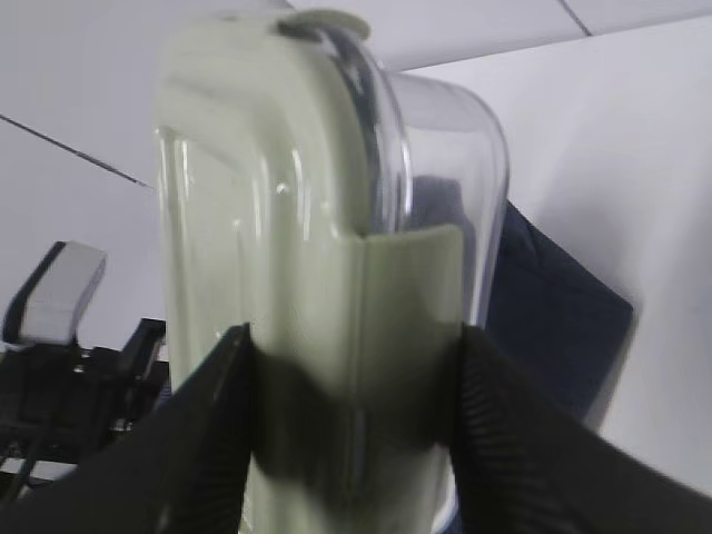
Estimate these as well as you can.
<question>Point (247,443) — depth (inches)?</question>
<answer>The camera is 3.9 in from point (247,443).</answer>
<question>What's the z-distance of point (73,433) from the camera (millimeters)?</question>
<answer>Looks like 284 mm.</answer>
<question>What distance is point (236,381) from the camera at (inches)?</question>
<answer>I'd say 3.7 in.</answer>
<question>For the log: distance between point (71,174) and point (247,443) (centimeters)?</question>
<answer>The distance is about 77.8 cm.</answer>
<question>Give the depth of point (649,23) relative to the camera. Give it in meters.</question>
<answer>Roughly 0.467 m from the viewpoint.</answer>
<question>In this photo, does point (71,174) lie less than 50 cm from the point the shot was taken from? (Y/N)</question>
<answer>N.</answer>
